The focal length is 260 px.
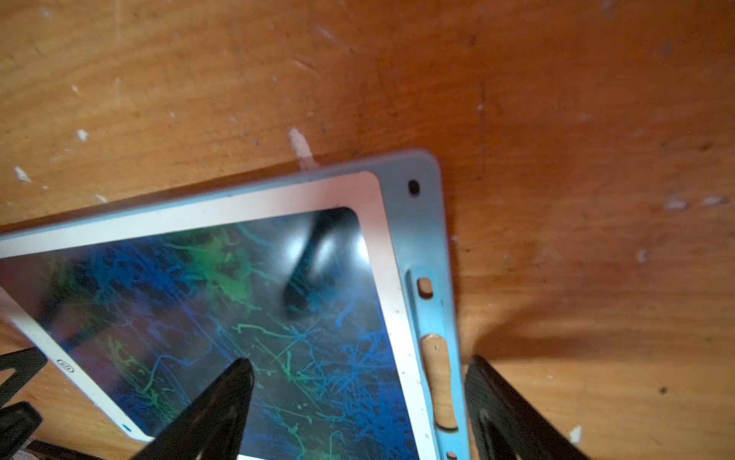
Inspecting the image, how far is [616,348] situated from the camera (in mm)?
81

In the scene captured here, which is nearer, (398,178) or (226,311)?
(398,178)

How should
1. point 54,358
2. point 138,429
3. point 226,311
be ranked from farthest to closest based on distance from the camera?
point 138,429
point 54,358
point 226,311

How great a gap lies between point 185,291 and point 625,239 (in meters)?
0.157

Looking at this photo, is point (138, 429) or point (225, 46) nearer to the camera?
point (225, 46)

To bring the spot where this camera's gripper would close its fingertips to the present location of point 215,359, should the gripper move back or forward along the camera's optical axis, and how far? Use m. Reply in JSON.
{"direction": "forward", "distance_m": 0.041}

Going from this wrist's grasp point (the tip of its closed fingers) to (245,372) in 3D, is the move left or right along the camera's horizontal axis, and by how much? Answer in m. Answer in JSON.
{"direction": "left", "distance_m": 0.041}

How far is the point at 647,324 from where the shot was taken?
7.5 cm

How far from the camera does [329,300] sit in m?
0.097

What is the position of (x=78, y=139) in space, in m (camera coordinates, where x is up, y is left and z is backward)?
(0.029, 0.104, -0.094)

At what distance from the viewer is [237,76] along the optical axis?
70 mm

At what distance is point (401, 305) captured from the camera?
3.55 inches

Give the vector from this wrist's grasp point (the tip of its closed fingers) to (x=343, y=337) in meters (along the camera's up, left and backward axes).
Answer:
(0.009, 0.008, -0.009)

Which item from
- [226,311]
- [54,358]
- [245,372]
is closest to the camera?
[245,372]

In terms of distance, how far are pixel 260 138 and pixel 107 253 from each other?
101 mm

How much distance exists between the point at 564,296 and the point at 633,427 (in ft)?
0.209

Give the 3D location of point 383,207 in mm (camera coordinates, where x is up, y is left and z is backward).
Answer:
(5, -6, -76)

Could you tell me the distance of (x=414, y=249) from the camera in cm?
8.0

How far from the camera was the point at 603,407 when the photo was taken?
0.093 metres

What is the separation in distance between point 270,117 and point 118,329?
0.525ft

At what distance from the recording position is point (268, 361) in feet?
0.410

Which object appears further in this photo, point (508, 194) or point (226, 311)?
point (226, 311)

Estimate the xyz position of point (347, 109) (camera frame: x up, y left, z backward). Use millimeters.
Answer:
(29, 4, -68)

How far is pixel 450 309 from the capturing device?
0.287 ft

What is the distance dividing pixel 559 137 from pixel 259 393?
0.167m

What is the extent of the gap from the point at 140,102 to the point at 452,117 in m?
0.095

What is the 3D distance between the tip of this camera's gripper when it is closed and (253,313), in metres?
0.052
